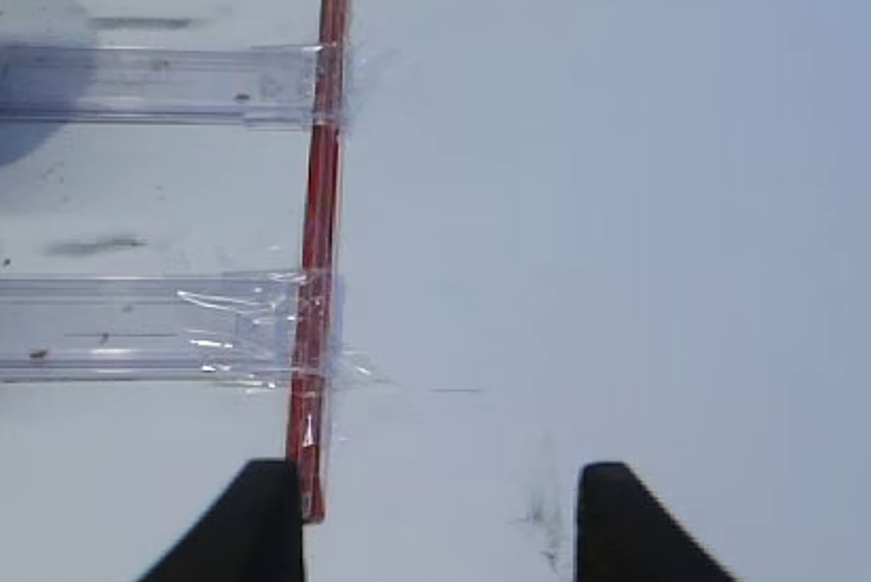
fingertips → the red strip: 27.4 centimeters
